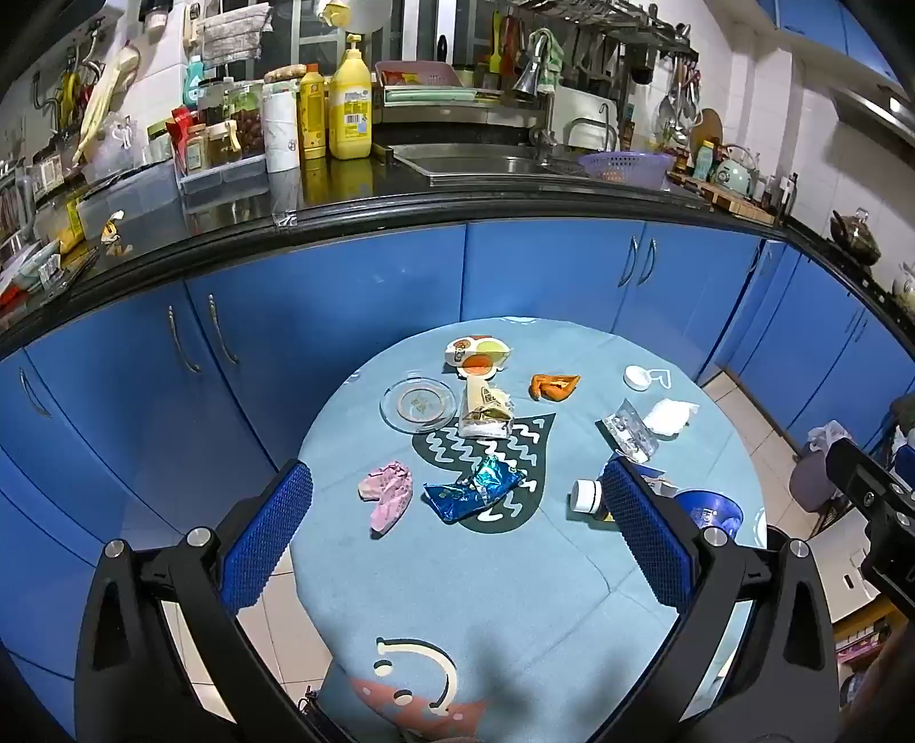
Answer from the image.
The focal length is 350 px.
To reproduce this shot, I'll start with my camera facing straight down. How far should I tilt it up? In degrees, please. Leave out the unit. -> 48
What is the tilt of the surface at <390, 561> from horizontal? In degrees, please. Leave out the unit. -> 0
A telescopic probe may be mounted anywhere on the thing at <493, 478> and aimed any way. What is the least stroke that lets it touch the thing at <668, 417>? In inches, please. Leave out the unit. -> 6.9
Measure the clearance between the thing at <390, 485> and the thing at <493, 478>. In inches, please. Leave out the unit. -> 0.5
